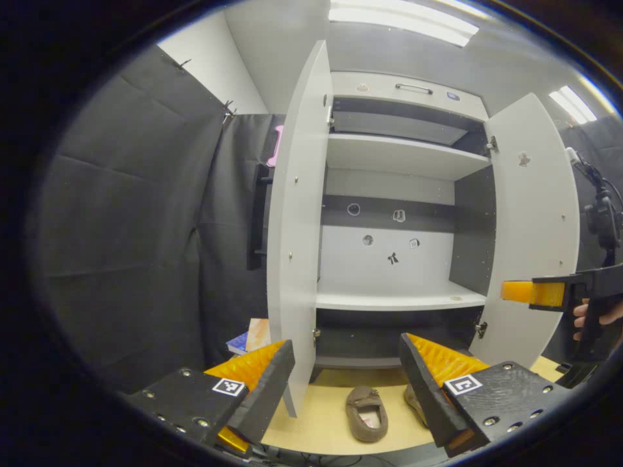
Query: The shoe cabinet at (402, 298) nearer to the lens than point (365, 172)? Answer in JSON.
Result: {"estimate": true}
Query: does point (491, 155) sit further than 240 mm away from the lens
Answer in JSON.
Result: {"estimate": true}
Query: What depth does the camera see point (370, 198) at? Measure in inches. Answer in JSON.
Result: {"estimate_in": 27.3}
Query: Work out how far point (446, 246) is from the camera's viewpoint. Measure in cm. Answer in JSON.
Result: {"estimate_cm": 64.3}
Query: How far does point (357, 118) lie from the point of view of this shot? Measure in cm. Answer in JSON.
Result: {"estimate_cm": 64.4}
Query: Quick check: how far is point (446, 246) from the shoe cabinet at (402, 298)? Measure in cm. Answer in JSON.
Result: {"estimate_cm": 34.8}
